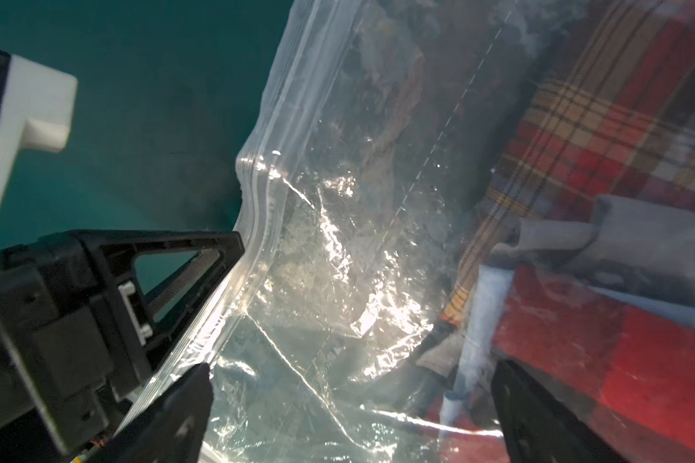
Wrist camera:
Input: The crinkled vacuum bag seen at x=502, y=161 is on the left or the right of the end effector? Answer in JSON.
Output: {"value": "right"}
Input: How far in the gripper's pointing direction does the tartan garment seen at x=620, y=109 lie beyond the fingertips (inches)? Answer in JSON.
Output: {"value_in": 4.4}
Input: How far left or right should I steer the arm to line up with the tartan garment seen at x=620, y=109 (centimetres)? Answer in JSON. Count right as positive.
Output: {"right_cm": 15.0}
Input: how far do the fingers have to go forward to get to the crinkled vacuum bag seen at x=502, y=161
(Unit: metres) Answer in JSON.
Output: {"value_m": 0.119}
